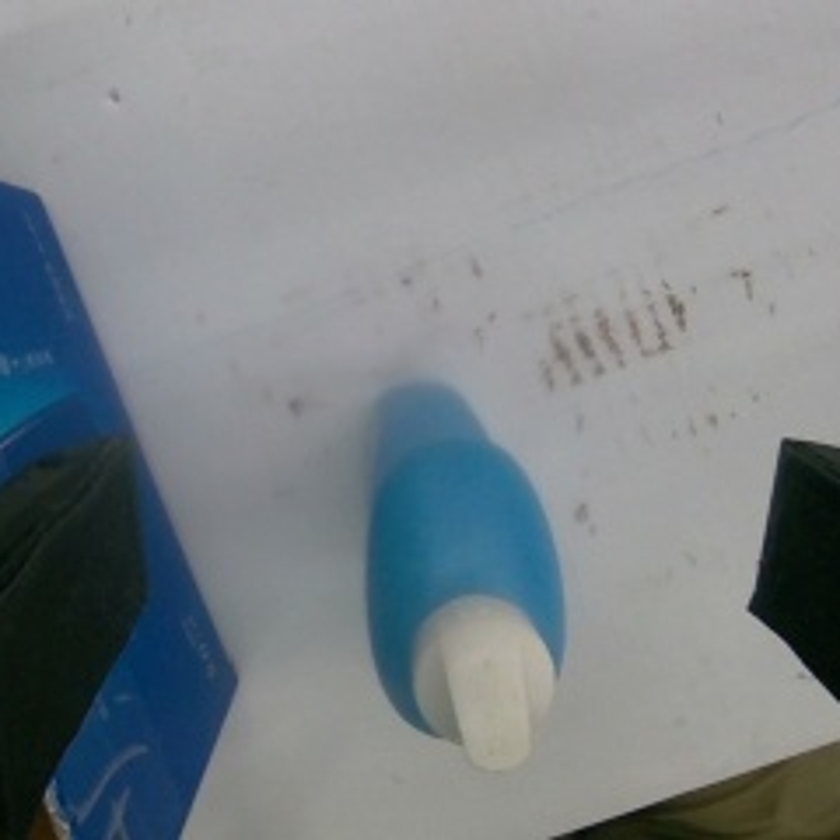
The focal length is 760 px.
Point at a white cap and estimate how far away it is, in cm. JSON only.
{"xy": [484, 666], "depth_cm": 16.8}
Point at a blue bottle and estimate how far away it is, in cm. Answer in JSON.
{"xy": [463, 568], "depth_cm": 19.3}
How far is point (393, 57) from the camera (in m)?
0.329
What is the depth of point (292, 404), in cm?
35.2
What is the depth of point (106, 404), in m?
0.326
